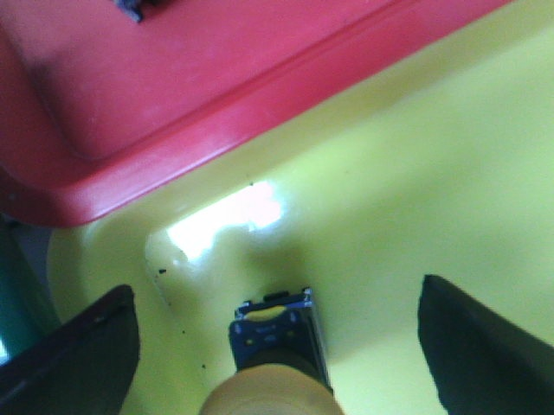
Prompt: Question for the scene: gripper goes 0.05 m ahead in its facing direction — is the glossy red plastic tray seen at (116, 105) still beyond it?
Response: Yep.

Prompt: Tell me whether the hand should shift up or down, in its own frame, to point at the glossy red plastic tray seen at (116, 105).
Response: Up.

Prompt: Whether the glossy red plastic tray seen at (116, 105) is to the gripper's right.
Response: Nope.

